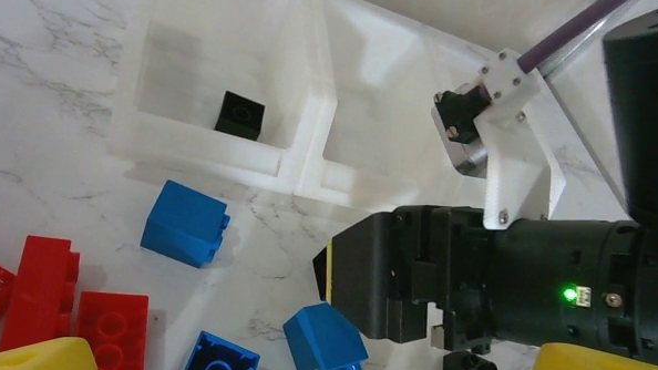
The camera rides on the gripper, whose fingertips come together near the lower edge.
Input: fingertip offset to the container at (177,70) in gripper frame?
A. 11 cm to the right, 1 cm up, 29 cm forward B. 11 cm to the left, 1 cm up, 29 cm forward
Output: B
